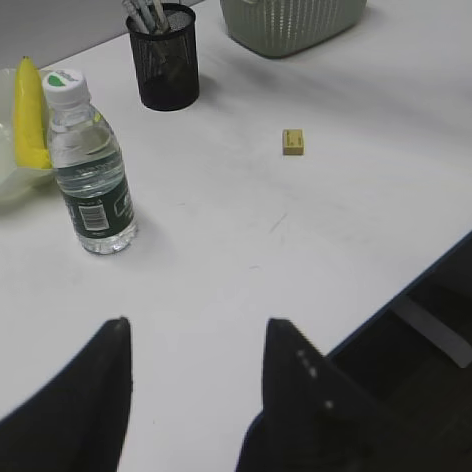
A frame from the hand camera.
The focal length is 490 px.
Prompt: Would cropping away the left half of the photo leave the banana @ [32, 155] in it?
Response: no

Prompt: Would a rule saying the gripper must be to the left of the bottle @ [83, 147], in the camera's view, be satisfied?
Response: no

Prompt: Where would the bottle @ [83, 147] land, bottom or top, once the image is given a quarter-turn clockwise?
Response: top

